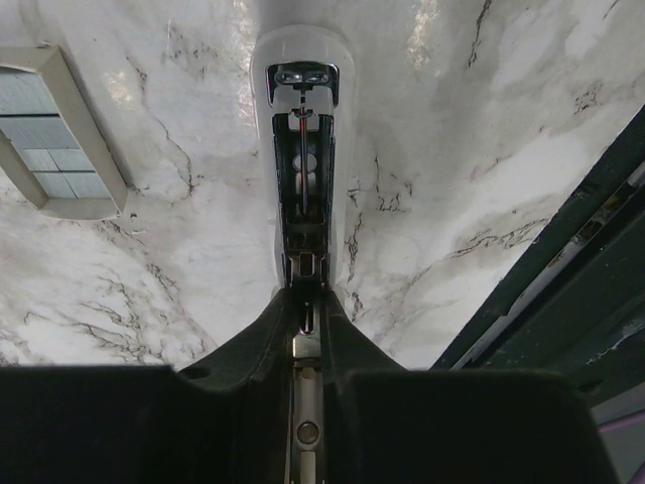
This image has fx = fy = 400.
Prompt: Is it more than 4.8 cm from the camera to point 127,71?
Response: Yes

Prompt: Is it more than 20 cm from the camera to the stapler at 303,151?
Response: No

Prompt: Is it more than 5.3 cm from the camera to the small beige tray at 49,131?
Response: Yes

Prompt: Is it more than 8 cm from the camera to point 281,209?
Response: Yes

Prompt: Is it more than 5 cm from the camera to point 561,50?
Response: Yes

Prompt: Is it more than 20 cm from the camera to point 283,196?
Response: No

